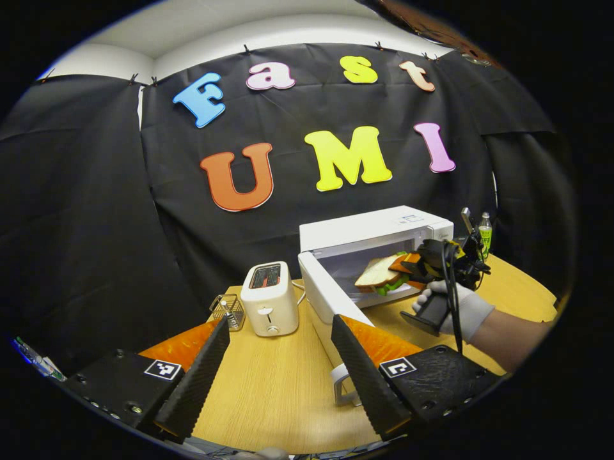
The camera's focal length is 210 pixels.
1. Is the surface at (149, 296) farther from the camera than the tabletop at (274, 383), or is it the other way around?
The surface at (149, 296).
2. Tell me the distance between the camera and the surface at (192, 338). (Unit: cm)
About 9.6 centimeters.
3. Work out whether the surface at (405, 358) or the surface at (322, 191) is the more distant one.
The surface at (322, 191).
4. 92 centimeters: is the surface at (149, 282) farther than that from the camera? True or false?
False.
5. how far away is the surface at (149, 296) from the tabletop at (274, 383)
(Unit: cm)
About 62.7 centimeters.
6. the surface at (284, 268) further than 100 centimeters from cam
True or false?
False.
7. Calculate the distance from the surface at (192, 338) to the surface at (284, 268). (Unit: cm)
About 47.0 centimeters.
